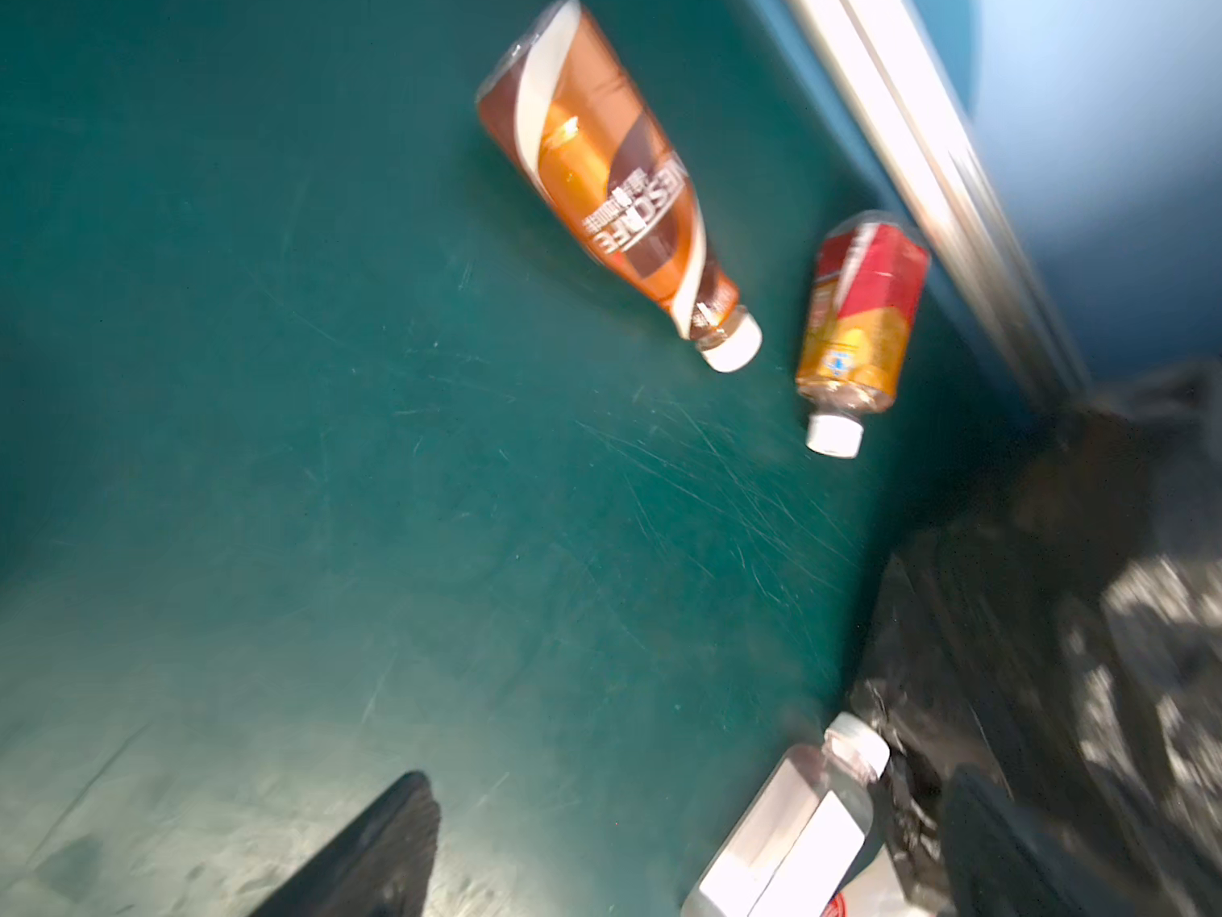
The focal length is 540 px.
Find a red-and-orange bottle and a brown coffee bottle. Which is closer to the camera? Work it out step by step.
Red-and-orange bottle: pixel (859, 326), depth: about 31.4 cm
Brown coffee bottle: pixel (609, 193), depth: about 22.7 cm
Depths: 22.7 < 31.4
Closer to the camera: brown coffee bottle
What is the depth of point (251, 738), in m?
0.215
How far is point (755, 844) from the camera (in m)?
0.324
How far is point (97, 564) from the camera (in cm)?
19.0
